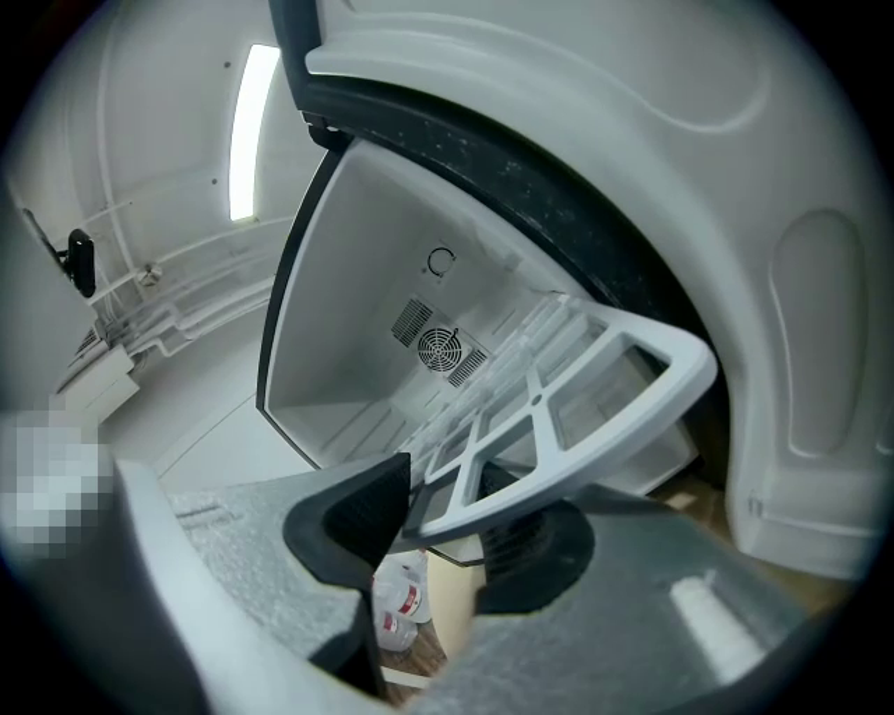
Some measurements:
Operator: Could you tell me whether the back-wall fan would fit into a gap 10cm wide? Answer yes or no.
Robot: Yes
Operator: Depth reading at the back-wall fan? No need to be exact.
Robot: Around 37cm
